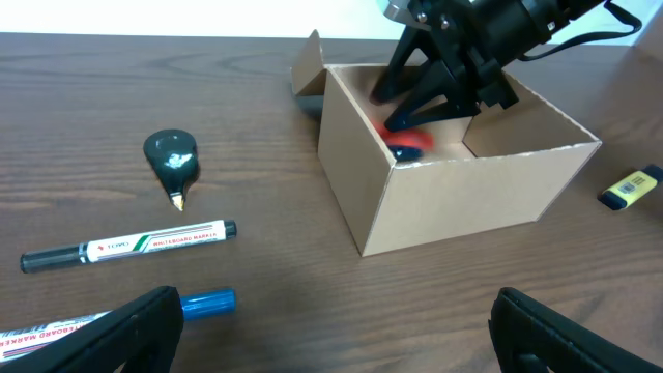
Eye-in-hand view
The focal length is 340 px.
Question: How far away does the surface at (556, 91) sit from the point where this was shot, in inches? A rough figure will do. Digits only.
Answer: 23

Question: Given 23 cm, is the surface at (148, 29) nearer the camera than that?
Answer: no

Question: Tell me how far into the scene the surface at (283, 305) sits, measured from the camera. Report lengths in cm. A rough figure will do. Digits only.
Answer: 24

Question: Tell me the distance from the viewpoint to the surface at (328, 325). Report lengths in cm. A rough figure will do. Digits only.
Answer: 23

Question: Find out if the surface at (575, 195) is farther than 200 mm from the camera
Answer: yes

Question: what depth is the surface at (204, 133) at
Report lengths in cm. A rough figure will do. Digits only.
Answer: 36

